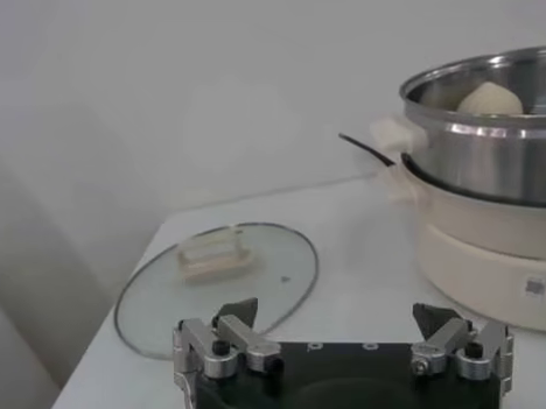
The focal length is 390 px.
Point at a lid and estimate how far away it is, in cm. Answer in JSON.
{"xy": [245, 261], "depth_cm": 51.3}
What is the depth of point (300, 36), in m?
0.616
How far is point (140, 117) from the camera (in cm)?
66.2
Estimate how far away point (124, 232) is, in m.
0.765
